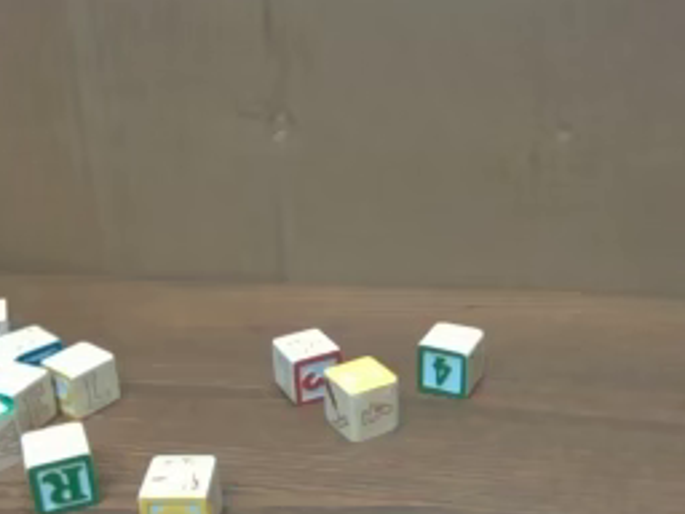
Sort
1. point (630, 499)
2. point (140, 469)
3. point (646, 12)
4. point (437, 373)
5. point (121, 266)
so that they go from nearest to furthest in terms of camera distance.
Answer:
1. point (630, 499)
2. point (140, 469)
3. point (437, 373)
4. point (646, 12)
5. point (121, 266)

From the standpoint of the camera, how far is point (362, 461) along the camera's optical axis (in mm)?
432

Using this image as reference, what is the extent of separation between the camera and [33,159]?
65.8 centimetres

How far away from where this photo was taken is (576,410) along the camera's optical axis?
469mm

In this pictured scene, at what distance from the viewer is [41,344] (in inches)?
19.67

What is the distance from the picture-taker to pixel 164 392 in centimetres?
50.3

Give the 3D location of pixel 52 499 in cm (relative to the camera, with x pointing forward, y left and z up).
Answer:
(39.8, 13.7, -11.4)

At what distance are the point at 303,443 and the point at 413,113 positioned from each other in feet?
0.811

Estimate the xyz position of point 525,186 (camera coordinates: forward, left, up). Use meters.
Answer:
(0.593, -0.123, 0.047)

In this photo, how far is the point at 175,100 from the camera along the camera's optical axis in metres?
0.618

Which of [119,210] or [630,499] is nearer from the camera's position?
[630,499]

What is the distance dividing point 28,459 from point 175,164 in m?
0.291

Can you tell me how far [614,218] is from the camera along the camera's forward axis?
1.939 feet

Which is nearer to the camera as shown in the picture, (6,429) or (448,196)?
(6,429)

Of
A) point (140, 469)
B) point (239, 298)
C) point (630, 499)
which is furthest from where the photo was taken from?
point (239, 298)

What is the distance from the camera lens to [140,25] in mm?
602

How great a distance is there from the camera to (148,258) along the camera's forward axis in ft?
2.194

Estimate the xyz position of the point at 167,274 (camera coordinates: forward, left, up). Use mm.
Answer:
(671, 136, -14)

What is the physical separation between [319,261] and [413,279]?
2.75 inches

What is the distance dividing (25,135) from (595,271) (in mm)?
427

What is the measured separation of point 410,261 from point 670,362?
192 millimetres

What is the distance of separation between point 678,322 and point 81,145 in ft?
1.431

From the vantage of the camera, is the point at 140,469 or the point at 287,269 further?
the point at 287,269
